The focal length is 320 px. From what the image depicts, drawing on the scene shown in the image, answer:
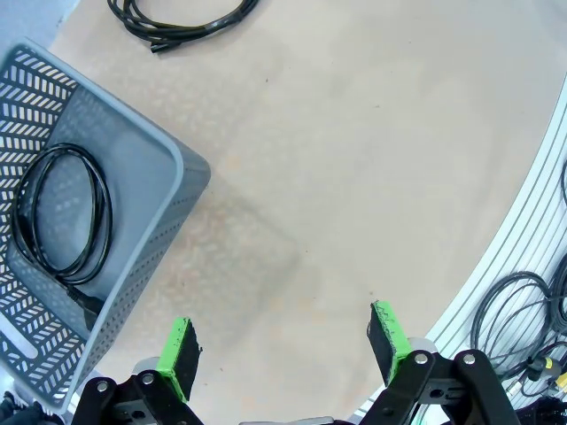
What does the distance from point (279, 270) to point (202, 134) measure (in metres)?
0.16

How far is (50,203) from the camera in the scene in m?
0.32

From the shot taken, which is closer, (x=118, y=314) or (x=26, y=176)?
(x=118, y=314)

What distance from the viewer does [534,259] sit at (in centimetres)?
48.6

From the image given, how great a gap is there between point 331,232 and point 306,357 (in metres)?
0.15

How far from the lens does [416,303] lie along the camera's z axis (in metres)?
0.34

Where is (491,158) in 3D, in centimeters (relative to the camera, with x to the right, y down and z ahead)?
(24.3, -6.8, 31.5)

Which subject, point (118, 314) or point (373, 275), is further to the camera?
point (373, 275)

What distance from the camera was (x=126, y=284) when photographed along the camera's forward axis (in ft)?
0.71

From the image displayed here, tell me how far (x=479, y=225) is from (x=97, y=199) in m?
0.43

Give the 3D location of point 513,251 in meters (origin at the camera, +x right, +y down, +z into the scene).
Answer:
(0.428, 0.065, 0.484)

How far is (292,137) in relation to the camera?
31.2 cm

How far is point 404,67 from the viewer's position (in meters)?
0.30

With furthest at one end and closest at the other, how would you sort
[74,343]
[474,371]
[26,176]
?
[74,343], [26,176], [474,371]

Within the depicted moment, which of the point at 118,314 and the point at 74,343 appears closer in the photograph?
the point at 118,314

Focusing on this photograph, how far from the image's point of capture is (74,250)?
324mm

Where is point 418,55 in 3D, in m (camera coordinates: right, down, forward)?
(0.150, -0.177, 0.300)

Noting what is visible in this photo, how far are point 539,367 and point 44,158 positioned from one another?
2.815 feet

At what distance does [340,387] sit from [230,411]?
5.70 inches

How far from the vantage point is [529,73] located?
29.8cm

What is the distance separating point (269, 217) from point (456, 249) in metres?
0.21

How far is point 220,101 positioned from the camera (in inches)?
12.09

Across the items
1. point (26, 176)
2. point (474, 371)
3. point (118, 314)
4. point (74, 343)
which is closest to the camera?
point (474, 371)
